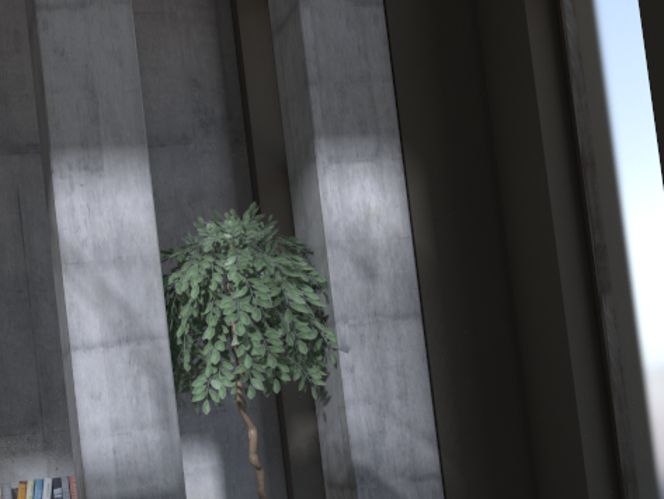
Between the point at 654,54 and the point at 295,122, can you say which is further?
the point at 295,122

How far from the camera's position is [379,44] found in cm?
568

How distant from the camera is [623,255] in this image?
507 centimetres

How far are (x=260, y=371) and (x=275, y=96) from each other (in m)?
4.05

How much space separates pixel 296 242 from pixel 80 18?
1.32m

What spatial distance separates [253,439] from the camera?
554cm

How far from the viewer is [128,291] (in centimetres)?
519

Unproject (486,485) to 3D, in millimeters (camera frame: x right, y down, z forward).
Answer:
(698, 1067, 5487)

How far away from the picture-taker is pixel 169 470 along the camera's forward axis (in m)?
5.11

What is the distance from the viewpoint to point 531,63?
5.32 meters

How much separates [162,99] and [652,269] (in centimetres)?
486

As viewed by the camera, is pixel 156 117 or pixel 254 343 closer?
pixel 254 343

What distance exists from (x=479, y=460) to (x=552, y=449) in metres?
0.34

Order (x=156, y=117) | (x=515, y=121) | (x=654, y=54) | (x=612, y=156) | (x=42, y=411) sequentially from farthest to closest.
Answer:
(x=156, y=117), (x=42, y=411), (x=515, y=121), (x=612, y=156), (x=654, y=54)

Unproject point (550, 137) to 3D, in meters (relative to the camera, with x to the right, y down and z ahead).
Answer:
(0.94, -0.48, 5.28)

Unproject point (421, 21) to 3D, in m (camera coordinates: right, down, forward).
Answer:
(0.42, -1.04, 5.76)

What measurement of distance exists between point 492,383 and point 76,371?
1.85 m

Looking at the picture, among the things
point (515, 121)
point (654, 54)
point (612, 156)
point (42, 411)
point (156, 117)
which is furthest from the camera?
point (156, 117)

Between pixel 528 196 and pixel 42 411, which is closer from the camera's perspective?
pixel 528 196

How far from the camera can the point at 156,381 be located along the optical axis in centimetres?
516

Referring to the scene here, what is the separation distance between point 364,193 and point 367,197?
23mm

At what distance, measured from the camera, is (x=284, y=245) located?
5625mm

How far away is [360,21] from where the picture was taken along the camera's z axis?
223 inches
